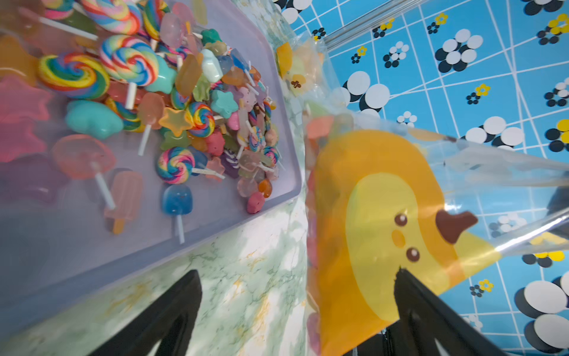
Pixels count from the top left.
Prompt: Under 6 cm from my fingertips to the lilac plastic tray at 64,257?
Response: No.

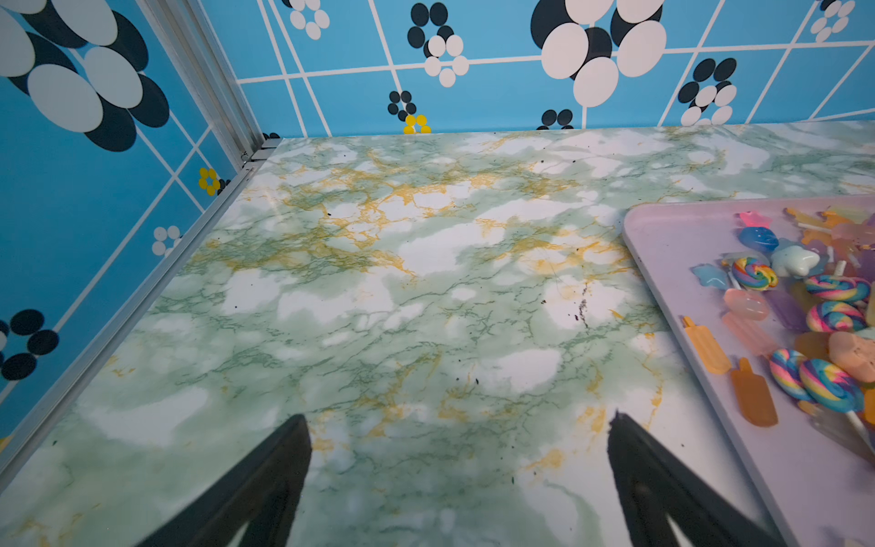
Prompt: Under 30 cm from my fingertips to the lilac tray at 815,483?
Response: Yes.

